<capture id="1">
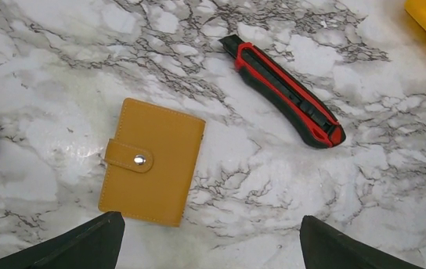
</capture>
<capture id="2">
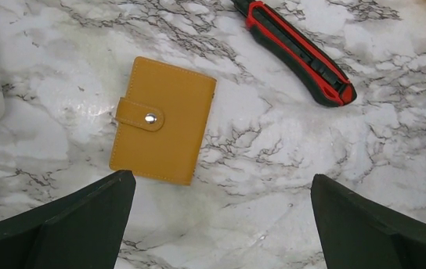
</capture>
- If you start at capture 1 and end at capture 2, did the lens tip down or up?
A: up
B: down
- B: down
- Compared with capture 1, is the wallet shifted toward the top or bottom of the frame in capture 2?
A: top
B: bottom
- A: top
